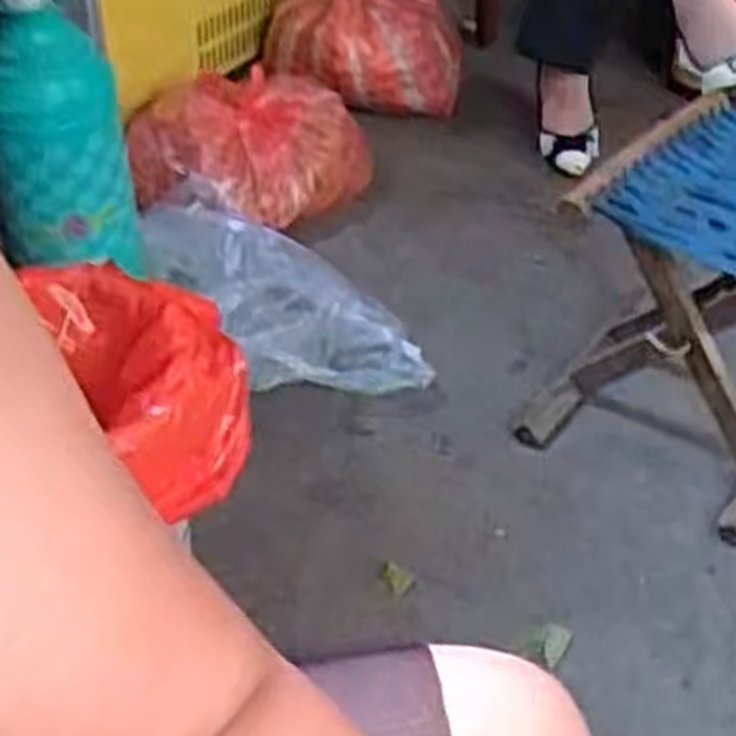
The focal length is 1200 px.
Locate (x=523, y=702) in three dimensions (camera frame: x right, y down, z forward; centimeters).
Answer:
(6.5, 13.9, 49.0)

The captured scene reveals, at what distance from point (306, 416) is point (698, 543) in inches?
16.43

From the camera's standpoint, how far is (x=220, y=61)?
1782mm

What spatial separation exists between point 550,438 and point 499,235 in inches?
13.65

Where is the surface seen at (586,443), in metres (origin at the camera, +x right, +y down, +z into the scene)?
(0.230, 0.079, 1.247)

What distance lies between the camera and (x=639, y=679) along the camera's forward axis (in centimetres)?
105.3

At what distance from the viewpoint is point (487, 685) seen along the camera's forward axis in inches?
19.40

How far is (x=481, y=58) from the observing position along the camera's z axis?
70.16 inches

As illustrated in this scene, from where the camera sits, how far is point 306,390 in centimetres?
127.2

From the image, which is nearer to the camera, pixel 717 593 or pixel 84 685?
pixel 84 685

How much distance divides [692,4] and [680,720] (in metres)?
0.88

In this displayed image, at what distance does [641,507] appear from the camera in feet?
3.87

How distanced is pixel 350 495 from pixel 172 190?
497 mm

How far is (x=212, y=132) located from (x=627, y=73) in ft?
2.06

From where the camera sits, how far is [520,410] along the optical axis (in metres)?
1.27

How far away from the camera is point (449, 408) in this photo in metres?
1.28

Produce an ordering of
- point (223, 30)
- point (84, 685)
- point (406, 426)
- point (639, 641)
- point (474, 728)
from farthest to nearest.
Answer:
point (223, 30) → point (406, 426) → point (639, 641) → point (474, 728) → point (84, 685)

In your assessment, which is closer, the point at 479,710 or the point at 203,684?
the point at 203,684

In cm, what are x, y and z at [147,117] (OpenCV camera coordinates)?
(-25.9, -29.7, 147.8)

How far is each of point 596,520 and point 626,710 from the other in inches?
8.27

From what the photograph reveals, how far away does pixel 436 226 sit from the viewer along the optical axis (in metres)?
1.54

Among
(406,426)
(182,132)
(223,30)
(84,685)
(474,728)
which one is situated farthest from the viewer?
(223,30)

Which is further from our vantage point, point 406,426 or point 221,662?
point 406,426
